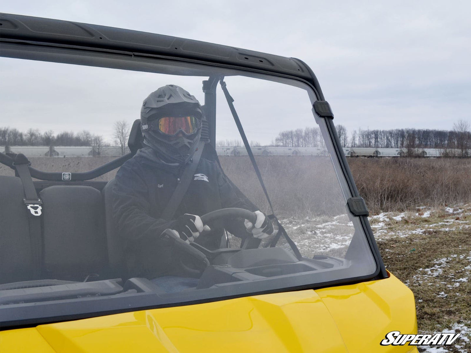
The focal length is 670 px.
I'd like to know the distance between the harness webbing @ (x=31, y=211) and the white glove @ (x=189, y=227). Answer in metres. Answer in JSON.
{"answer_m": 0.68}
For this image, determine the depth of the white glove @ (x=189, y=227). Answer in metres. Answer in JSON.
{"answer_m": 2.49}
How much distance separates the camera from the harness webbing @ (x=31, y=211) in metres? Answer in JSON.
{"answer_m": 2.69}
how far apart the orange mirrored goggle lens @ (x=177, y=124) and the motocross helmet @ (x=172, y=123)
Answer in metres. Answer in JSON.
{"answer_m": 0.03}
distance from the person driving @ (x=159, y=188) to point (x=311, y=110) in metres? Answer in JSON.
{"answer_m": 0.73}
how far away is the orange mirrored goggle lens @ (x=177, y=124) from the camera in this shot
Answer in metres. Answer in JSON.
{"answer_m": 2.73}
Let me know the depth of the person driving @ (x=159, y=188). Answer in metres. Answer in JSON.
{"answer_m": 2.57}
